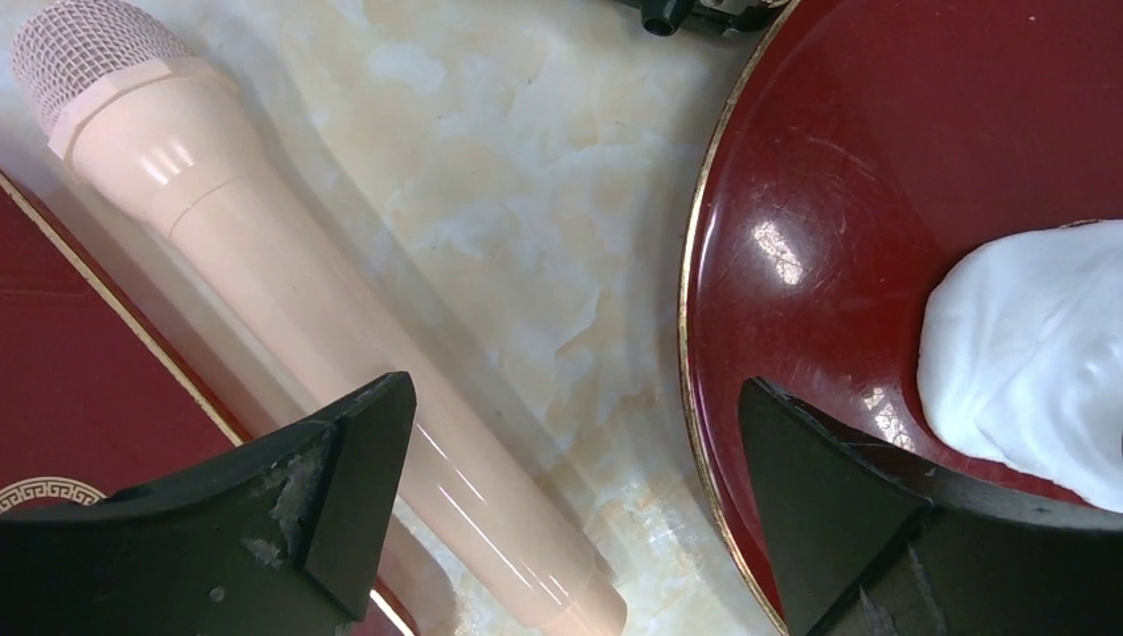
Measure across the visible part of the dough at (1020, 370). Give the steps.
Physical size ≈ 7.9 cm
Edge pixels: (1020, 235), (1020, 471)
Size in the image = 471 - 235 = 236 px
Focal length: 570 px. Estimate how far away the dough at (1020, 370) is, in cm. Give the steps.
Distance = focal length · physical size / size in the image = 570 · 7.9 / 236 = 19.1 cm
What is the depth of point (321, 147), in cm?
18.9
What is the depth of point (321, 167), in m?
0.189
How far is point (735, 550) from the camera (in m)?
0.169
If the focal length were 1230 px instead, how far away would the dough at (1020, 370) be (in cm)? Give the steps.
Distance = focal length · physical size / size in the image = 1230 · 7.9 / 236 = 41.2 cm
